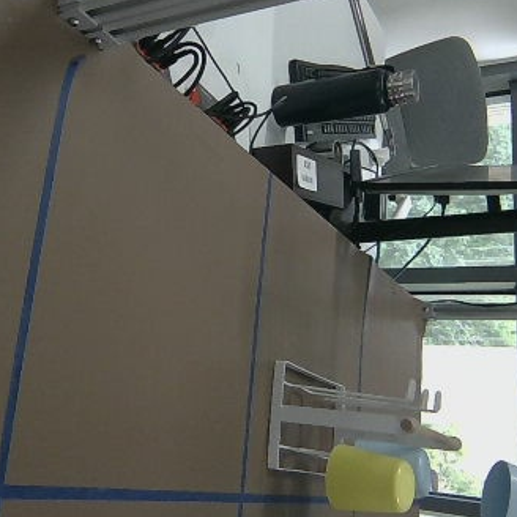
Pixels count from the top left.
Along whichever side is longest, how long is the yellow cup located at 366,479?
3.8 inches
